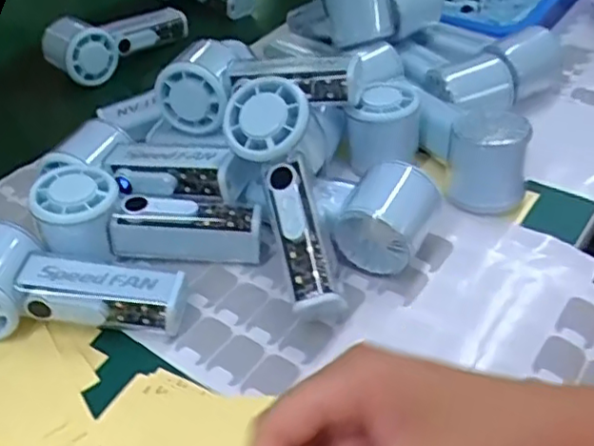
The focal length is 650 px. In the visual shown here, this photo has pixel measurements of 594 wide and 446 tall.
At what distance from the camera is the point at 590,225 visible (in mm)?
490

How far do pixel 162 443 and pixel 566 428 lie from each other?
0.686 ft

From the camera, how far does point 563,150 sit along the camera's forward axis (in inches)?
26.44

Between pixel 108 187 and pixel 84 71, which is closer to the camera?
pixel 108 187

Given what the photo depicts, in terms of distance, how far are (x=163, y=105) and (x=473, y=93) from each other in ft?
0.810

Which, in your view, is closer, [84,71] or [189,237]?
[189,237]

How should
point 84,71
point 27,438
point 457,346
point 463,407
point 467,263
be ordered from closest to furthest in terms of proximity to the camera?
point 463,407, point 27,438, point 457,346, point 467,263, point 84,71

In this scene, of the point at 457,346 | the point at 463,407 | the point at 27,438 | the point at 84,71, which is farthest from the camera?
the point at 84,71

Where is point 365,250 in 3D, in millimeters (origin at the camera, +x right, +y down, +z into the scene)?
(45, 18, 429)

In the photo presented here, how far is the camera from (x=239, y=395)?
373 millimetres

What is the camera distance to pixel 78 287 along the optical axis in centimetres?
39.6

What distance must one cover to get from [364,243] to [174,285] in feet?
0.408

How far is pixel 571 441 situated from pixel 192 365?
9.03 inches

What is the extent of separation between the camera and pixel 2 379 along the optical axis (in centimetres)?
39.0

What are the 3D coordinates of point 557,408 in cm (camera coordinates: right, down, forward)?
(9.3, 6.6, 23.4)

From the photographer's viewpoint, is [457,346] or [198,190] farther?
[198,190]

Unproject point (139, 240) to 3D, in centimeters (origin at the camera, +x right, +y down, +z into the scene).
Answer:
(-10.7, 1.2, 44.2)

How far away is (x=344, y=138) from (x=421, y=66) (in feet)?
0.424

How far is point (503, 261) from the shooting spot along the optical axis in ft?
1.440

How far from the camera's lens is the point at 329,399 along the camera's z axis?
23.7 cm

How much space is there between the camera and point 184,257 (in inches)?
17.69

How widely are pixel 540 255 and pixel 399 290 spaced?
0.338ft

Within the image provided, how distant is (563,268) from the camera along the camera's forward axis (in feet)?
1.440
